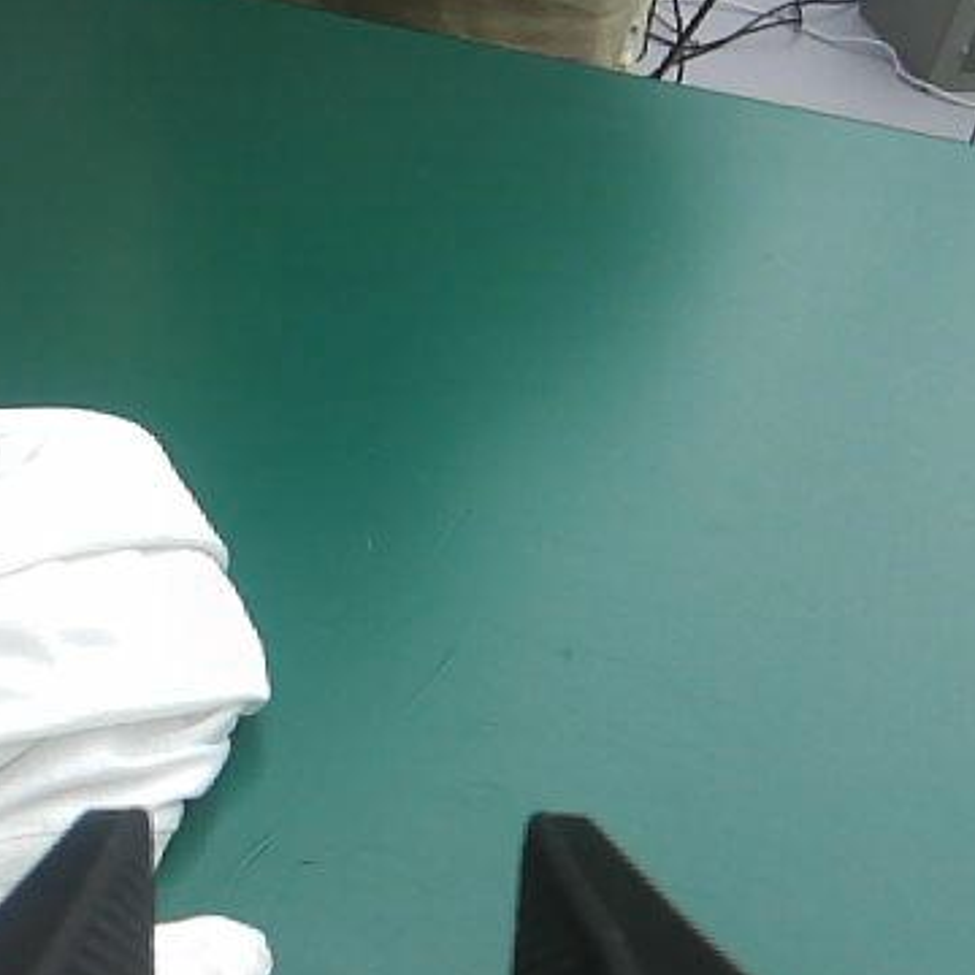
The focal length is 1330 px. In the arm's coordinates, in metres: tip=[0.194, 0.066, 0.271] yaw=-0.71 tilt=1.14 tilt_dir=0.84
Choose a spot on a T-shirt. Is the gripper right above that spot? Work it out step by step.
T-shirt: at (4, 673)
Going straight down, the gripper lands: below the image
Gap right in the image ≈ -0.072 m
Gap up in the image ≈ 0.149 m
Image right, in the arm's axes = (cos(yaw), sin(yaw)) = (cos(-0.71), sin(-0.71)) = (0.758, -0.652)
Image up, in the arm's axes = (-sin(yaw), cos(yaw)) = (0.652, 0.758)
Move = gap right · image right + gap up · image up = -0.072 · (0.758, -0.652) + 0.149 · (0.652, 0.758) = (0.043, 0.160) m
Target = tip + move = (0.194, 0.066) + (0.043, 0.160) = (0.237, 0.226) m
Length of the move = √(0.043² + 0.160²) = 0.166 m
Lined up (within 0.02 m)? 0.166 ≥ 0.02, so no
